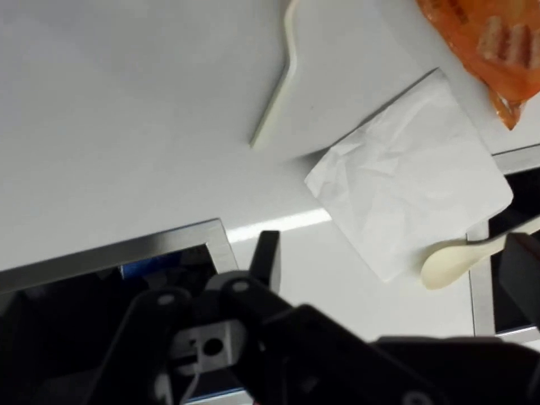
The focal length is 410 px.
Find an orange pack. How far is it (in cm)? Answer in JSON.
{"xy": [518, 40], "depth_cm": 22.0}
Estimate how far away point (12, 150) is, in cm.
28.5
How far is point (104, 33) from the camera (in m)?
0.258
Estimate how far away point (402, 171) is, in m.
0.303
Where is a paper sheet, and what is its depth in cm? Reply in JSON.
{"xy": [408, 183], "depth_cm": 30.7}
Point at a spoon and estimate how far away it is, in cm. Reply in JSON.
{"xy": [448, 263], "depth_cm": 33.4}
